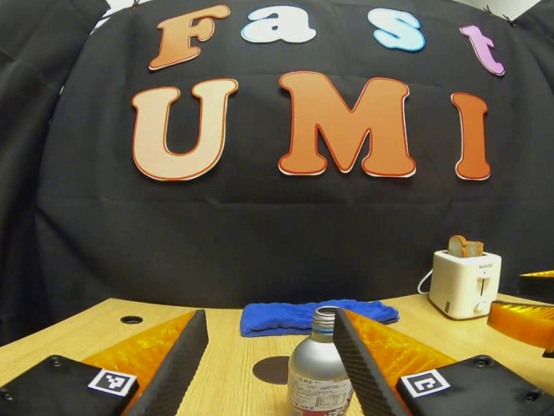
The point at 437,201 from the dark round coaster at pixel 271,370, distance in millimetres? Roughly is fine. ~631 millimeters
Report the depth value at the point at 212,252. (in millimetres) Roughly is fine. ~626 millimeters
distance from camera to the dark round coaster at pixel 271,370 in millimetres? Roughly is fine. ~329 millimeters
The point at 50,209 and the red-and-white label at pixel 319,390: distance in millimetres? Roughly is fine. ~840 millimeters
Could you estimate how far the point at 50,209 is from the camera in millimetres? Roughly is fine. ~590 millimeters
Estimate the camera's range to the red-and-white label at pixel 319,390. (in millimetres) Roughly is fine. ~167 millimeters
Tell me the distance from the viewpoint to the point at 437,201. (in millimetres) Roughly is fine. ~655 millimeters
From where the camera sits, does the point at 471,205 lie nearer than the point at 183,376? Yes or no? no
